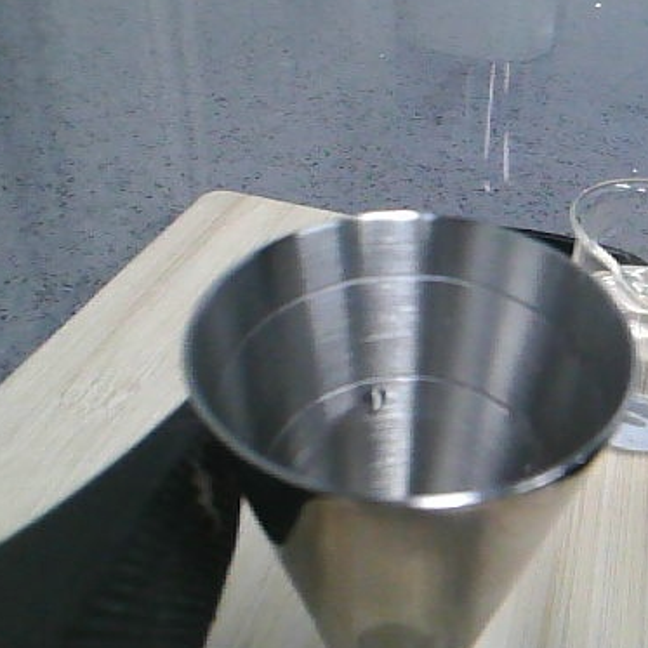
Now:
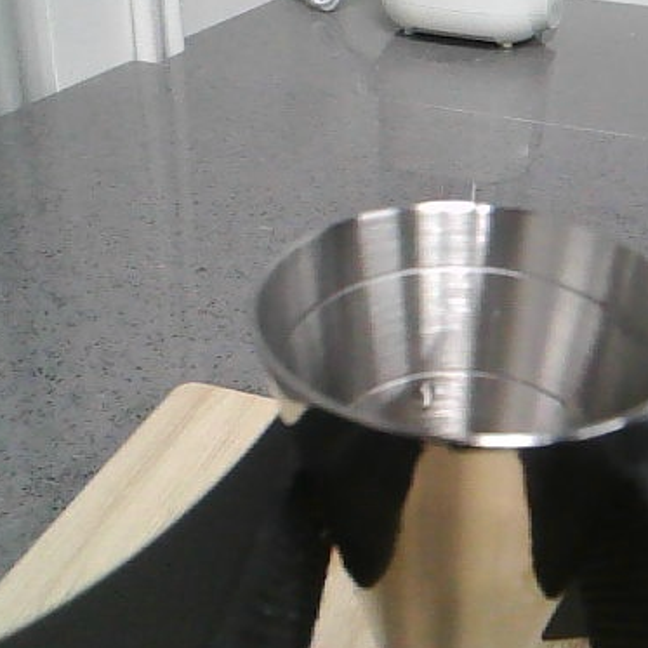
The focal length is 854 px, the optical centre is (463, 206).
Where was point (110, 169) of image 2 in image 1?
[114, 9]
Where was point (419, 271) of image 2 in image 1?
moved
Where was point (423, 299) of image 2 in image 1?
moved
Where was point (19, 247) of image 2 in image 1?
[20, 75]
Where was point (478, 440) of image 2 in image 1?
moved
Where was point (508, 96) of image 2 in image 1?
out of view
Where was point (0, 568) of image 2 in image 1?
[14, 368]
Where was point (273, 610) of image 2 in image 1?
on the gripper
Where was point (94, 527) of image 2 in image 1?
[120, 320]
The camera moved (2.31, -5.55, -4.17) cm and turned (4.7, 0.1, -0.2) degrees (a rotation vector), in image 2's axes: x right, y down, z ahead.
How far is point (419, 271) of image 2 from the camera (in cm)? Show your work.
Match in image 1: it moved, so can't triangulate
Depth by eye ≈ 11.6 cm
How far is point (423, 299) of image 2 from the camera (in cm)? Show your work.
Match in image 1: it moved, so can't triangulate
Depth by eye ≈ 11.6 cm
